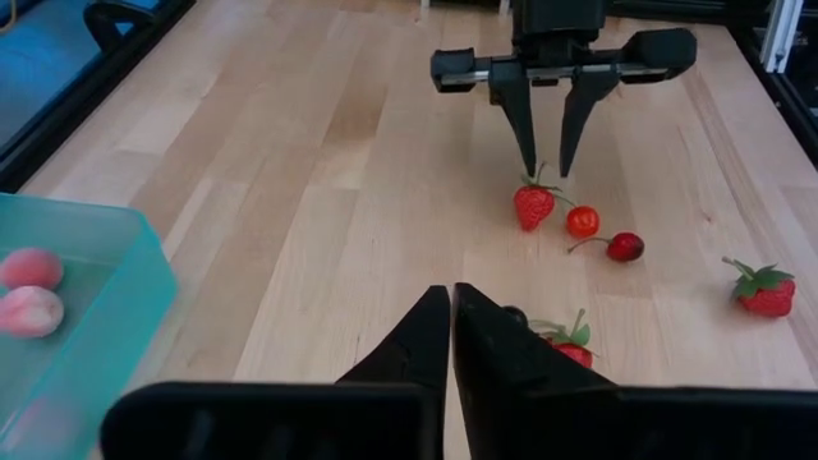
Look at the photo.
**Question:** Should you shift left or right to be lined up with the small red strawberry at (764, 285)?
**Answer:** right

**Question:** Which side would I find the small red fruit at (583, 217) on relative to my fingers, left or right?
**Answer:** right

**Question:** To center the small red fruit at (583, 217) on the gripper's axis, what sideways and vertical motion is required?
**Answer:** 12.4 centimetres to the right; 4.3 centimetres down

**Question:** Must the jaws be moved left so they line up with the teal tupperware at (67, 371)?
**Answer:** yes

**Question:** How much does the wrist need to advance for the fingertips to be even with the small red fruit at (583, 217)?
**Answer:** about 21.6 centimetres

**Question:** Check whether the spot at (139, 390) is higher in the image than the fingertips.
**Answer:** no

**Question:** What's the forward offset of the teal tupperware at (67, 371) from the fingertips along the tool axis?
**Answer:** about 7.5 centimetres

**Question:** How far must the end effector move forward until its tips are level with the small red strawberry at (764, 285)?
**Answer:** about 16.0 centimetres

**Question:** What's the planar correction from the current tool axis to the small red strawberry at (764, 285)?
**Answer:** 23.4 centimetres to the right; 7.4 centimetres down

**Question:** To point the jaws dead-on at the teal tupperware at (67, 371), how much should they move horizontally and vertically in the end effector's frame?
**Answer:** 18.6 centimetres to the left; 8.1 centimetres down

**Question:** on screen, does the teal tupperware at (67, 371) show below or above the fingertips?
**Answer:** below

